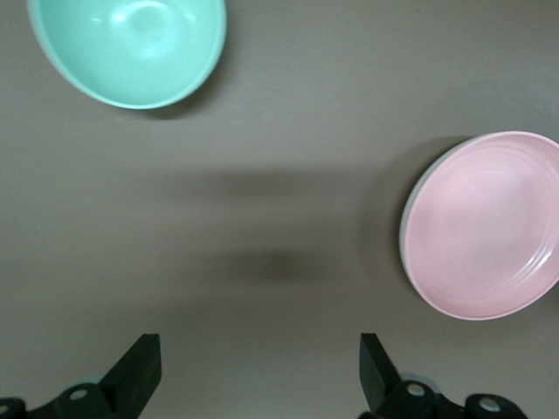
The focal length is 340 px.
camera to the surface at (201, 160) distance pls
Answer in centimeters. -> About 33.0 cm
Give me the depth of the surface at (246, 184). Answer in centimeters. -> About 33.8 cm
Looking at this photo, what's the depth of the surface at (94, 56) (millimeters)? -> About 280 mm
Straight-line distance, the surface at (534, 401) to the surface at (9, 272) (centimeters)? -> About 63.0 cm
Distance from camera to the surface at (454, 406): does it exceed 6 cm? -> Yep
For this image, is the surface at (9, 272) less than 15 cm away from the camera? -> Nope
